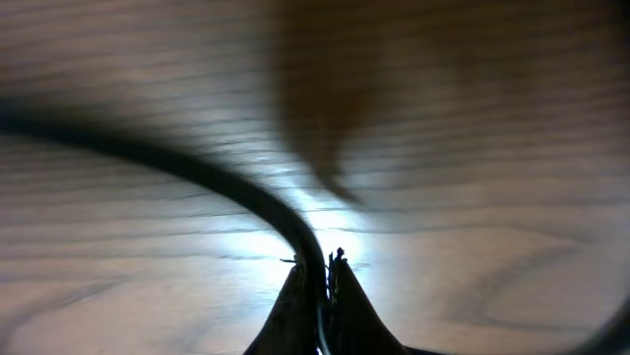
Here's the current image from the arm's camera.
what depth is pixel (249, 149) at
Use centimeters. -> 11.7 centimeters.
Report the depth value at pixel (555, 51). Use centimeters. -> 10.3 centimeters.
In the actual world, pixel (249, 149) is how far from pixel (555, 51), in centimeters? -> 10.8 centimeters.
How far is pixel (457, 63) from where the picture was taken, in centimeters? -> 10.5 centimeters.
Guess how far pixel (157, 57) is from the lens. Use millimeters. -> 104 millimeters.
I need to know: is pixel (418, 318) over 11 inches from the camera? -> No.
